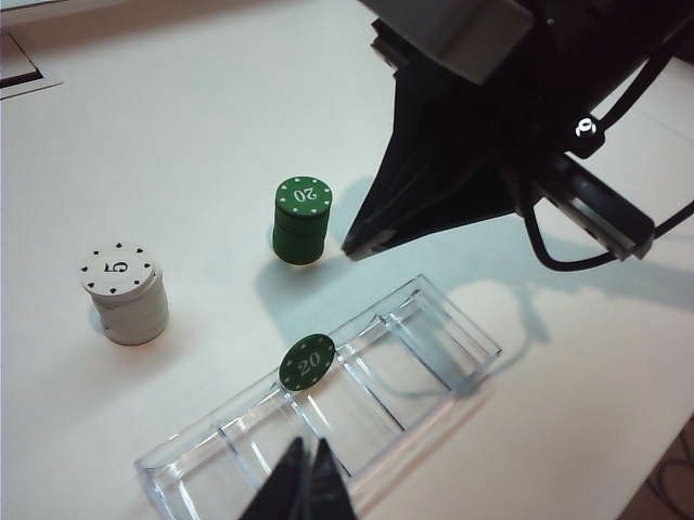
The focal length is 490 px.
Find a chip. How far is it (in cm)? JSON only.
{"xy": [306, 362], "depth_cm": 28.5}
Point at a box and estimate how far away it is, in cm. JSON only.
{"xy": [434, 337], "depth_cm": 33.6}
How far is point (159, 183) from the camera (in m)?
0.394
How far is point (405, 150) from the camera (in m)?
0.217
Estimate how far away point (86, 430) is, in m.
0.267
